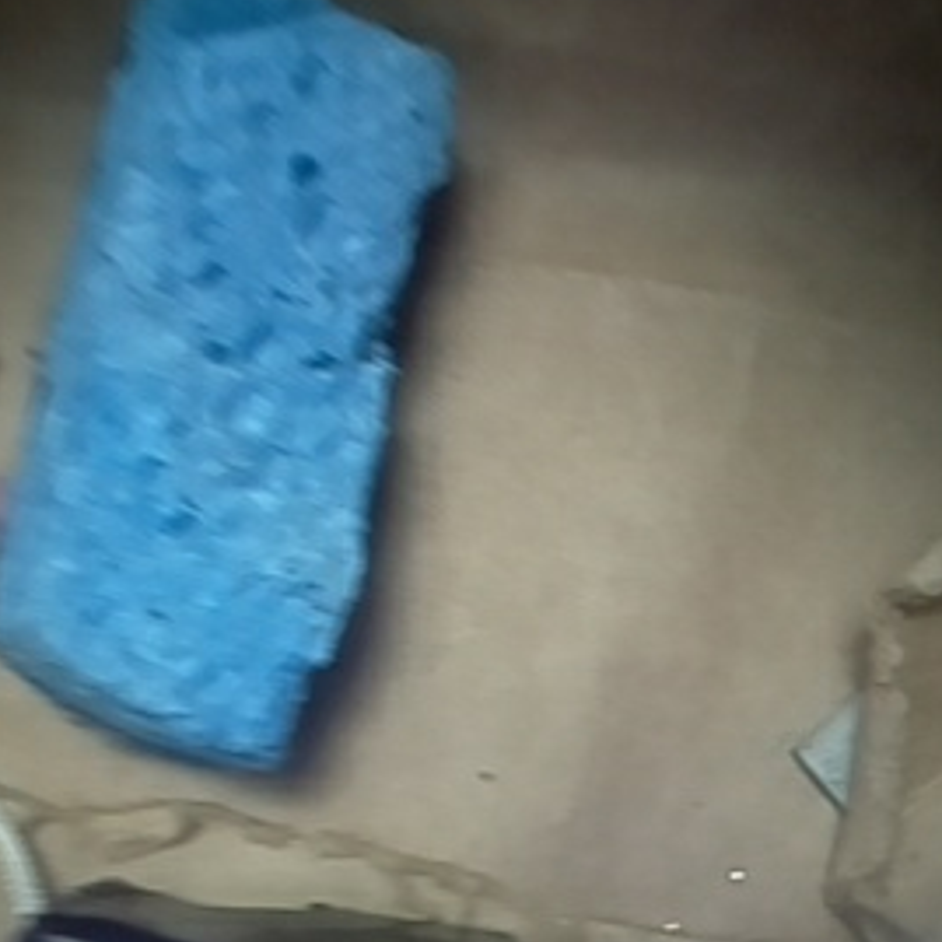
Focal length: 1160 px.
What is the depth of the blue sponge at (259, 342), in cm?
9.5
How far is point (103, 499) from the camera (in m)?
0.09
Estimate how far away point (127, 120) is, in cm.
9.5
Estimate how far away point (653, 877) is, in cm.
10.8
